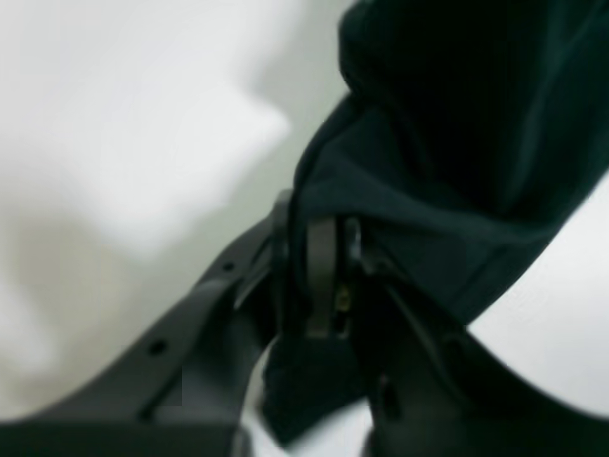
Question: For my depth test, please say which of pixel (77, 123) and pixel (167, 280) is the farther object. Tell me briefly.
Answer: Pixel (77, 123) sits farther back.

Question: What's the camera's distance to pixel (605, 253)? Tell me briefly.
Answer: Its depth is about 0.163 meters.

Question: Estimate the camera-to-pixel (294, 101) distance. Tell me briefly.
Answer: It's 0.198 meters away.

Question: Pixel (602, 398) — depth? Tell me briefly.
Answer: Maybe 0.144 meters.

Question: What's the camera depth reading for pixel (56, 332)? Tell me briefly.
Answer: 0.165 meters.

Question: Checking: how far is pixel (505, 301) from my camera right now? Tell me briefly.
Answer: Close to 0.152 meters.

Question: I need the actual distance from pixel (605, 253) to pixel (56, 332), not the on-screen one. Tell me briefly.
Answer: 0.267 meters or so.

